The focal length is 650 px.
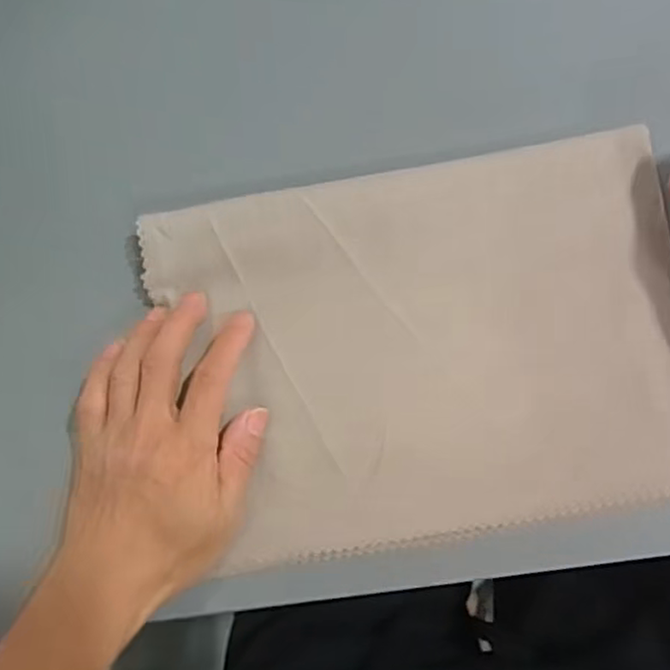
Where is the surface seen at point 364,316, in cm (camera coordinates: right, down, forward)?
(2.0, -1.1, 38.5)

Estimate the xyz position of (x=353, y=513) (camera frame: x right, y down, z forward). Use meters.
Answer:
(0.012, 0.100, 0.360)

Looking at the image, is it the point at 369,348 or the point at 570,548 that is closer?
the point at 570,548

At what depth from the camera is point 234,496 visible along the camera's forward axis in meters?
0.36

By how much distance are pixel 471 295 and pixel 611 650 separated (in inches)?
9.82

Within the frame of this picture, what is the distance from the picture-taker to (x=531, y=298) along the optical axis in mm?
374

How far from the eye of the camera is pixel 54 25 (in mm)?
541

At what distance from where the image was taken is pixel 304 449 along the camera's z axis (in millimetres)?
373

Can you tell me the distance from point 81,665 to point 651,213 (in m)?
0.39

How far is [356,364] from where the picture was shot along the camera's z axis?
0.38 metres

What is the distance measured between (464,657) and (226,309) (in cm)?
31.3

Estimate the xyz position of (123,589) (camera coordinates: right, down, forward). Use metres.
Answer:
(-0.105, 0.130, 0.340)

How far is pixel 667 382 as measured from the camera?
346 millimetres

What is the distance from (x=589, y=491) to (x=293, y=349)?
0.19 meters

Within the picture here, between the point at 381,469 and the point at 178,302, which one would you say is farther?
the point at 178,302

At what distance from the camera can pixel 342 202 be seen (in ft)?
1.29

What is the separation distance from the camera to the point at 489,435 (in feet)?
1.19

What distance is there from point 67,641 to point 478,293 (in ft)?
0.93

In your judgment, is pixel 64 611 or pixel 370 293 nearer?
pixel 64 611

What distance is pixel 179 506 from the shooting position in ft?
1.15

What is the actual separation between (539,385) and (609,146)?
0.498 ft
